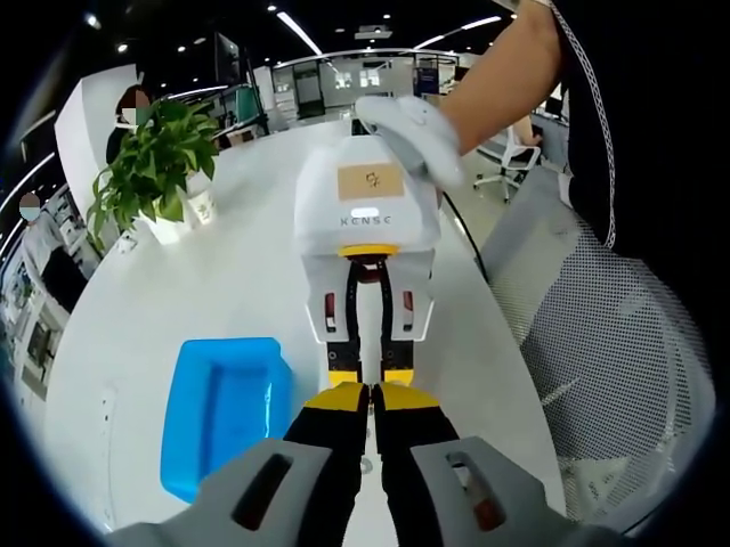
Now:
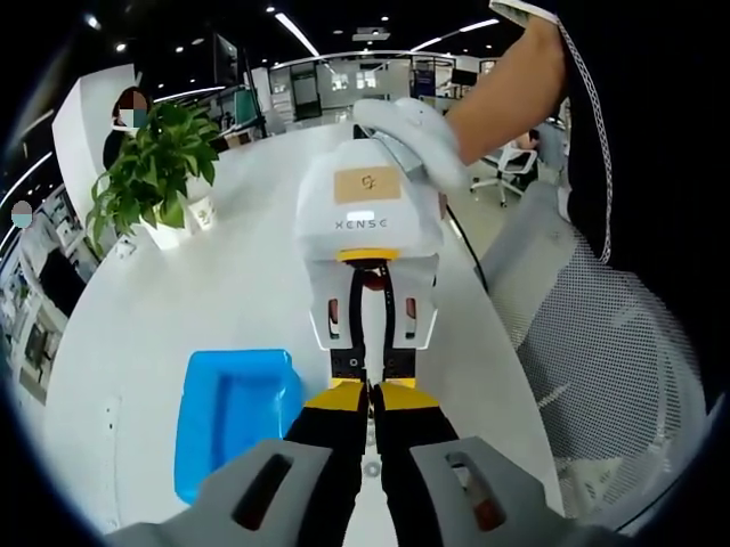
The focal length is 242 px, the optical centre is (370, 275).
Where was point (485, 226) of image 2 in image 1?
[486, 219]
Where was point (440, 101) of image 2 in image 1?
[444, 99]
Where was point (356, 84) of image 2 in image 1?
[359, 83]
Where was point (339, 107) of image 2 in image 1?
[342, 105]
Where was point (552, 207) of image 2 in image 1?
[553, 194]
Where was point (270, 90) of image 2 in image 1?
[274, 89]
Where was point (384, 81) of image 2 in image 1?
[388, 79]
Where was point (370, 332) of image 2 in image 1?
[365, 323]
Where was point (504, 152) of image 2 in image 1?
[507, 148]
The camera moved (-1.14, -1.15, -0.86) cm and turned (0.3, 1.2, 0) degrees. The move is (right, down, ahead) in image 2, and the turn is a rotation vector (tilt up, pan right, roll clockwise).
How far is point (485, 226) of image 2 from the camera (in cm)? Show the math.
Same point in image 1: (486, 219)
Lens distortion: too large to triangulate
Depth by eye ≈ 165.5 cm
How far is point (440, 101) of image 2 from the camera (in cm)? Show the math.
Same point in image 1: (444, 99)
Lens distortion: too large to triangulate
Depth by eye ≈ 381.5 cm
